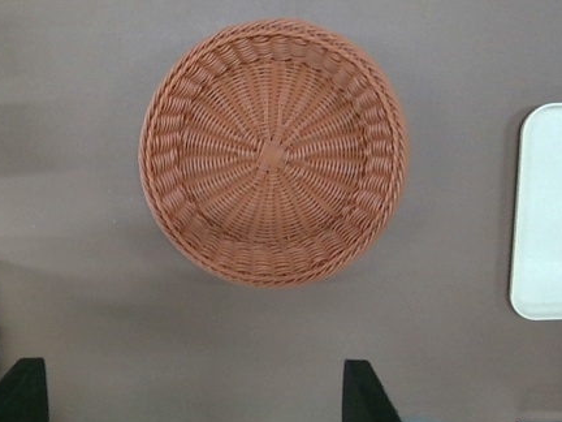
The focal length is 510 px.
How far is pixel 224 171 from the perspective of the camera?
597 millimetres

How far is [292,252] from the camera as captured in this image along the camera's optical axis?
0.61 meters

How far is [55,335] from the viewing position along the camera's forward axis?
2.100 ft

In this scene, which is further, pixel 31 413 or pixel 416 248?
pixel 416 248

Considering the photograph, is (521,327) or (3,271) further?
(521,327)

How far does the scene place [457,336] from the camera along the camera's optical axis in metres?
0.67

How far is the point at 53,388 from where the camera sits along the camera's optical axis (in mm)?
655

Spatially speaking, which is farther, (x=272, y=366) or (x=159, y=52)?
(x=272, y=366)

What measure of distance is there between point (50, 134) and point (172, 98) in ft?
0.56

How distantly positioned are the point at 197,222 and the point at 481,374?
0.42 metres

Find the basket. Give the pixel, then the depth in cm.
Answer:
(272, 150), 59.5 cm

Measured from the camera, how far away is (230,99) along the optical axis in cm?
58.1

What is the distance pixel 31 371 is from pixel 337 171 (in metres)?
0.50

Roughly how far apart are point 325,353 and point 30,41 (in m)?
0.53

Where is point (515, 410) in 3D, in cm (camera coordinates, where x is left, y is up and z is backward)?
(-30.7, -26.3, -69.3)

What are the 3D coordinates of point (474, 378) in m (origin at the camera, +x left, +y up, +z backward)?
(-0.250, -0.218, -0.681)

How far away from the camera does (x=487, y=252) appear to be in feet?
2.12

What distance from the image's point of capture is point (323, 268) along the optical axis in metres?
0.59
